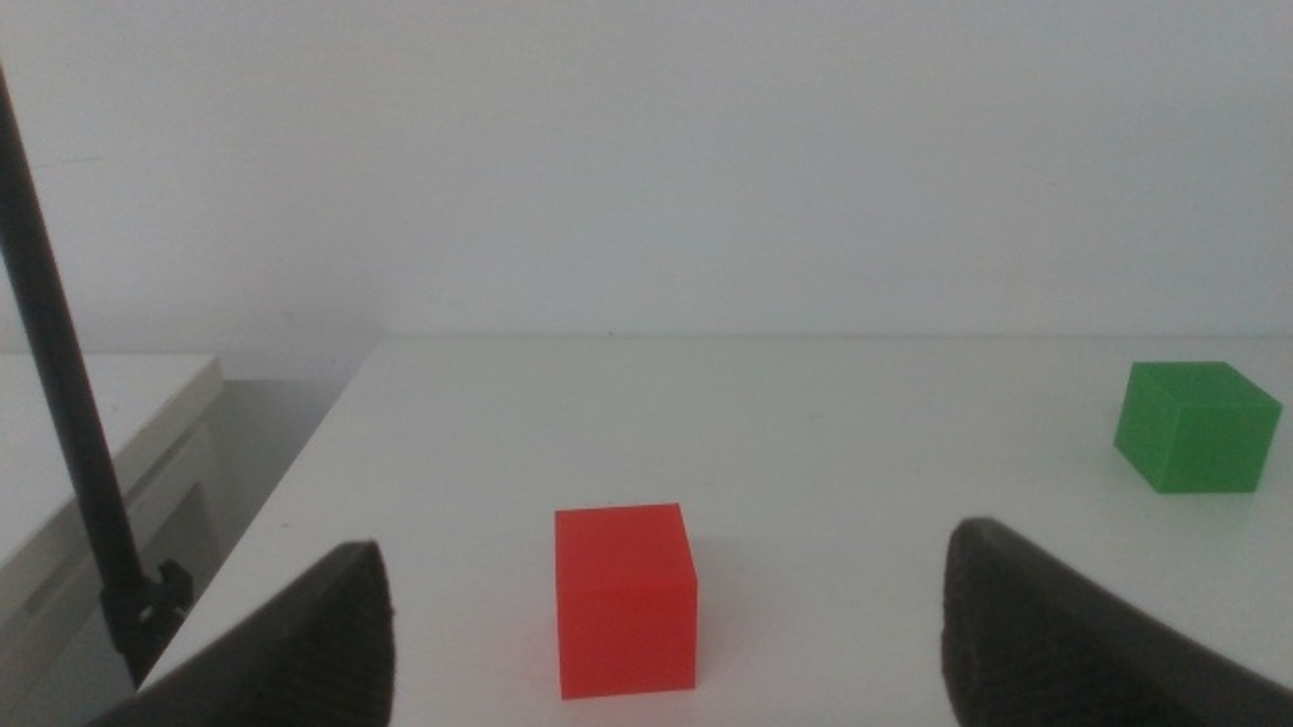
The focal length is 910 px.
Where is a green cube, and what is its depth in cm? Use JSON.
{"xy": [1197, 427], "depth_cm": 46.5}
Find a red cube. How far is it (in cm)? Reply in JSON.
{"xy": [629, 598], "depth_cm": 33.6}
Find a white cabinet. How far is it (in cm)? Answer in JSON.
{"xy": [154, 404], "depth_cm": 58.4}
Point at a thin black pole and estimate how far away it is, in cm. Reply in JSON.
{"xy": [61, 364], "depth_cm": 43.9}
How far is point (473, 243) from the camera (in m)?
0.634
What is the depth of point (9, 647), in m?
0.433
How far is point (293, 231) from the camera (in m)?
0.633
